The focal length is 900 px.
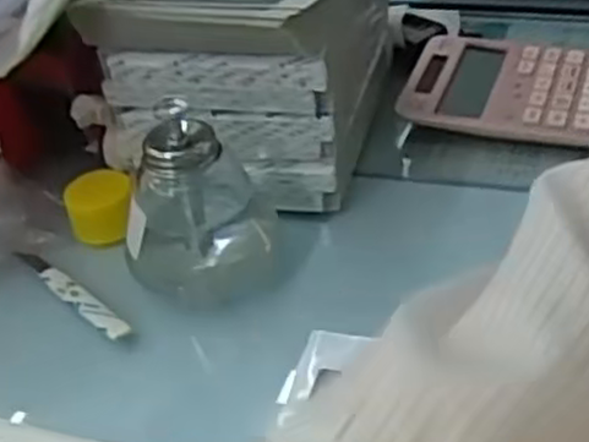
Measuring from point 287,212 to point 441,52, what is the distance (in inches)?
7.27

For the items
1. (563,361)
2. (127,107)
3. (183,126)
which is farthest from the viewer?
(127,107)

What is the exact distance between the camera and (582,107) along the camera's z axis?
1.787 ft

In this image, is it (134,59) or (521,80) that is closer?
(134,59)

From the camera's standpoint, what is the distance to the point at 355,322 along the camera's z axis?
1.810 ft

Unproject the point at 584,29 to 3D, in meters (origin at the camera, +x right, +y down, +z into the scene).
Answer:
(0.214, -0.141, 0.657)

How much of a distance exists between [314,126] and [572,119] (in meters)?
0.167

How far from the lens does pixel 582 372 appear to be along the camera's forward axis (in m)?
0.244

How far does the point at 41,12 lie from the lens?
0.450m

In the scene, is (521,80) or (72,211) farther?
(521,80)

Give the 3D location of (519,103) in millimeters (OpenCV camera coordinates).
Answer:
(143, -74, 565)

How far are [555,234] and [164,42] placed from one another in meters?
0.271

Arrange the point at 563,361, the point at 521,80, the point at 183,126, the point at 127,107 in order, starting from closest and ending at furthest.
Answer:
1. the point at 563,361
2. the point at 183,126
3. the point at 127,107
4. the point at 521,80

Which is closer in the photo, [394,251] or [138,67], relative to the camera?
[138,67]

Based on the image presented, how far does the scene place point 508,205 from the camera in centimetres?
52.4

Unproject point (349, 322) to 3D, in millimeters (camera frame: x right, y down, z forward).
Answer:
(34, 63, 551)

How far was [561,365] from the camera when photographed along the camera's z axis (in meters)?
0.246

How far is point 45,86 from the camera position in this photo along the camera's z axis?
551 millimetres

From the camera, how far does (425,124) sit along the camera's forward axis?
0.563m

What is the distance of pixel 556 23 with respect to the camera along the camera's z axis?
2.163 ft

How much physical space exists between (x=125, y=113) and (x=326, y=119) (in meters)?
0.118

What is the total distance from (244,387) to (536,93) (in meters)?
0.263

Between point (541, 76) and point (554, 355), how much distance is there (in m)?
0.365
